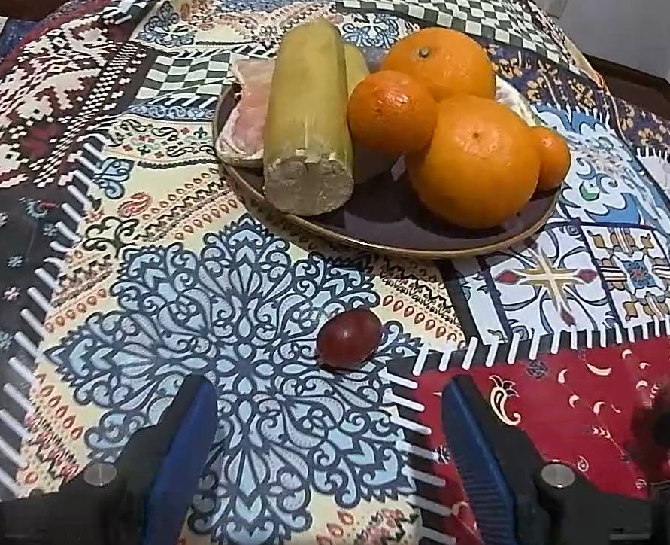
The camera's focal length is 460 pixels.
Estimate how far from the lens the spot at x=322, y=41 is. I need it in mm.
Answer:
204
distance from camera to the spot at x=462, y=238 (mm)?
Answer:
202
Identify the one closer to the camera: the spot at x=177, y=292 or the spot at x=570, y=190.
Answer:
spot at x=177, y=292
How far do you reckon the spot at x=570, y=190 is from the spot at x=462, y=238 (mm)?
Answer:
104
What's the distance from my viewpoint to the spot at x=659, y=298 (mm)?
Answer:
206
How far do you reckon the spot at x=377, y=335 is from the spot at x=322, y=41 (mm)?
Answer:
141
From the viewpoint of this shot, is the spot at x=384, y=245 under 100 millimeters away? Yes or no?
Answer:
no
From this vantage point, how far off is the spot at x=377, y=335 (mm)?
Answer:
165
